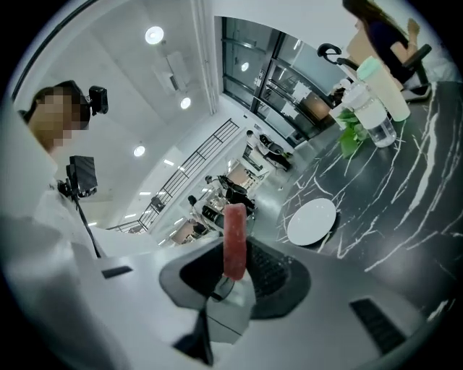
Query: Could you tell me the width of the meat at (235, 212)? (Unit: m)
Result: 0.019 metres
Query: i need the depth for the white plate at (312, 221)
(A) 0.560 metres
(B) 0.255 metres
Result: B
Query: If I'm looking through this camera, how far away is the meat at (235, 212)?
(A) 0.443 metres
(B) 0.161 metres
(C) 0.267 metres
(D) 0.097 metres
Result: D
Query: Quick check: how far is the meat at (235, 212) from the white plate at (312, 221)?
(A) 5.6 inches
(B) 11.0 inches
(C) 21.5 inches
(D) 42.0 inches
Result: B
